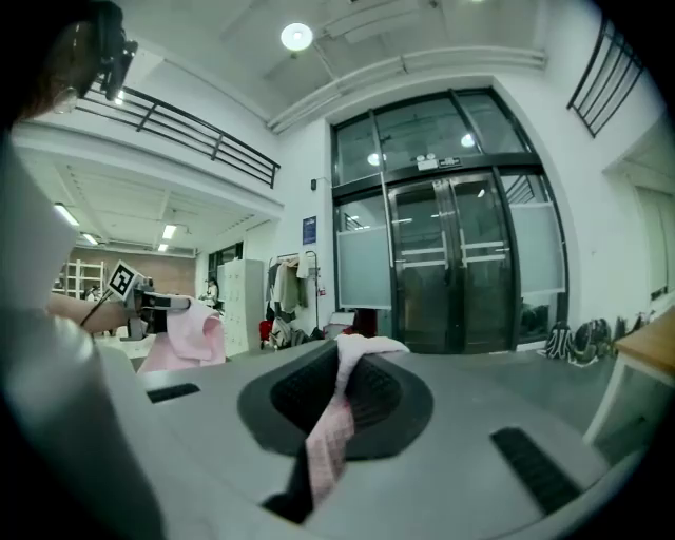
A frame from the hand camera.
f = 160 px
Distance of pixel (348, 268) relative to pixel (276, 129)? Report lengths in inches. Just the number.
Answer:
145.8
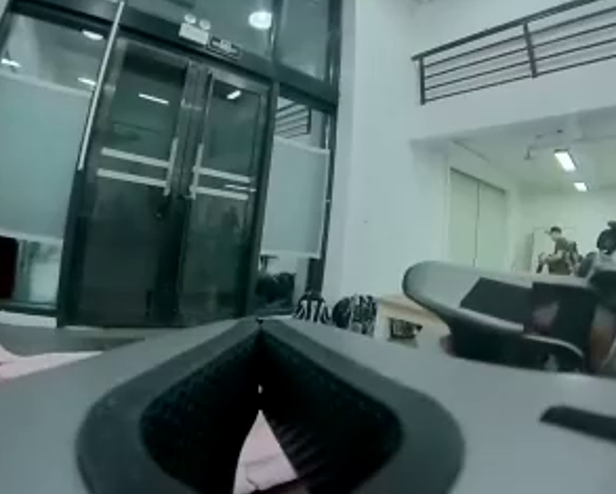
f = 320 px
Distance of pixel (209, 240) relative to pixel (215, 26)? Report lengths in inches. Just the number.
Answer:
83.5
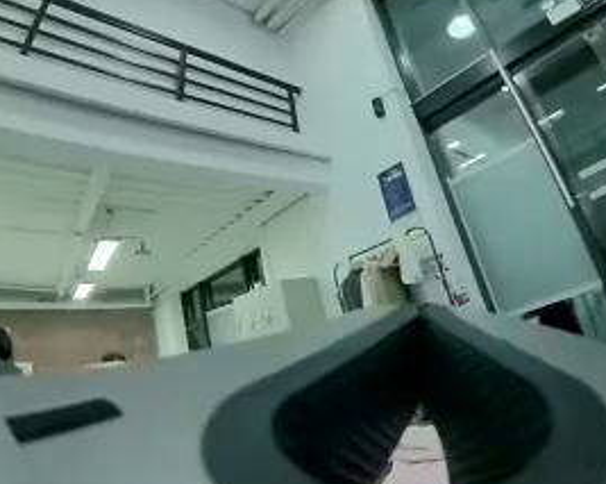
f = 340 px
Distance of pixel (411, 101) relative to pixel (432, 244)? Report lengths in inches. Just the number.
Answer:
58.8
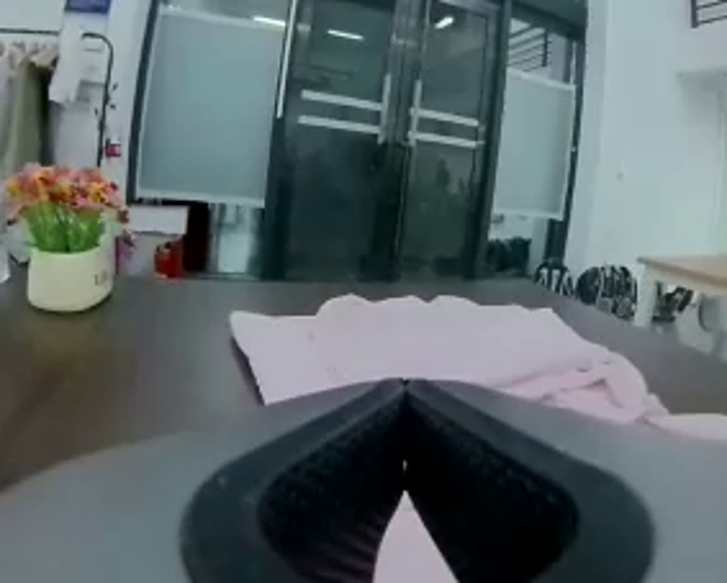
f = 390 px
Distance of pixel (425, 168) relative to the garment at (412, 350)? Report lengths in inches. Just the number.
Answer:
96.9
